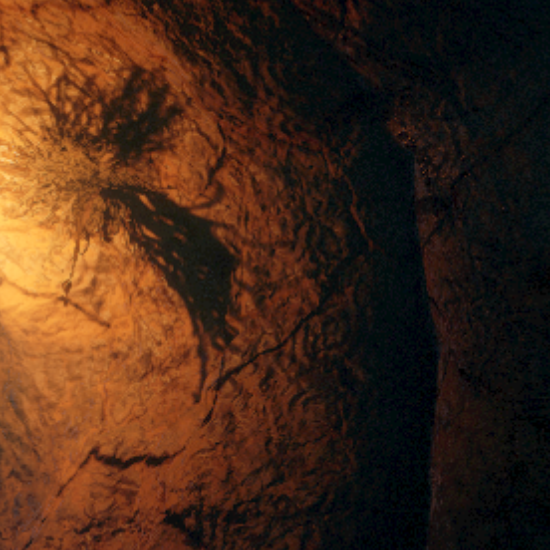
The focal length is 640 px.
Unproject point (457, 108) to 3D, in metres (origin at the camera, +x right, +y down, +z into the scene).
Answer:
(1.29, -1.12, 4.76)

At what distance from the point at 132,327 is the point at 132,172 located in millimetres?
1535

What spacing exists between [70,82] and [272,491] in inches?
148

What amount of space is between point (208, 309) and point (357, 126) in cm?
207

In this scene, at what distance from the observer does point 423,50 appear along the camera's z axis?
452 cm

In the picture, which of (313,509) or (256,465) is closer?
(313,509)

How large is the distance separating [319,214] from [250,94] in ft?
3.40

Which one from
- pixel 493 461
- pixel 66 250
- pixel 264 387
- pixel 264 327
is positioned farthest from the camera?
pixel 66 250

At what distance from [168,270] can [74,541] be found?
2653 millimetres

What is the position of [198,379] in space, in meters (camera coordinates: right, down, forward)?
(-0.70, 0.98, 5.82)

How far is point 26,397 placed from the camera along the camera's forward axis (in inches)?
280

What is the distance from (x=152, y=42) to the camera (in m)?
4.89

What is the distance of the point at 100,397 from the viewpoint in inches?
257

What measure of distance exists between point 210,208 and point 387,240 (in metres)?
1.71

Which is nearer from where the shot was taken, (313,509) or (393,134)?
(313,509)

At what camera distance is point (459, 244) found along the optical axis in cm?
463

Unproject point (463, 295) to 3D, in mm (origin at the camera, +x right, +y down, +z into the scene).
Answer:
(1318, 166, 4456)

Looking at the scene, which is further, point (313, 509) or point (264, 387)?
point (264, 387)

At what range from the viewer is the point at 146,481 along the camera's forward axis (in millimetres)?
5433

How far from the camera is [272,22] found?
4.54 m

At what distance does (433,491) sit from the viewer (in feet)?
13.3

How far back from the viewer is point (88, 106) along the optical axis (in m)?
5.92

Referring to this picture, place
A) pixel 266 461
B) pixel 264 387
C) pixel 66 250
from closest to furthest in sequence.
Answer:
pixel 266 461
pixel 264 387
pixel 66 250
